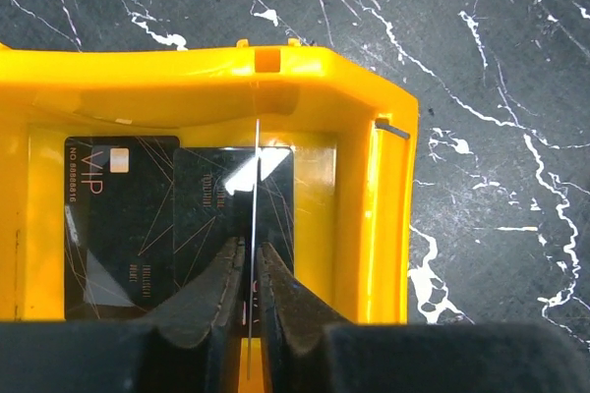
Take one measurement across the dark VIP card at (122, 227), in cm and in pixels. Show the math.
True span ≈ 5.0 cm
Edges: (65, 227), (172, 227)
Span in the image = 172 - 65 = 107 px
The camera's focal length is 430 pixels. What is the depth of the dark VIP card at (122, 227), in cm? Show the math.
Distance from the camera = focal length × true span / span in the image = 430 × 5.0 / 107 = 20.1 cm
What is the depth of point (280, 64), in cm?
11.4
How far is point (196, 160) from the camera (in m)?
0.191
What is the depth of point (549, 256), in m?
0.188
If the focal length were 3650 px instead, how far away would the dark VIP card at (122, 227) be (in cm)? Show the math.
Distance from the camera = focal length × true span / span in the image = 3650 × 5.0 / 107 = 170.6 cm
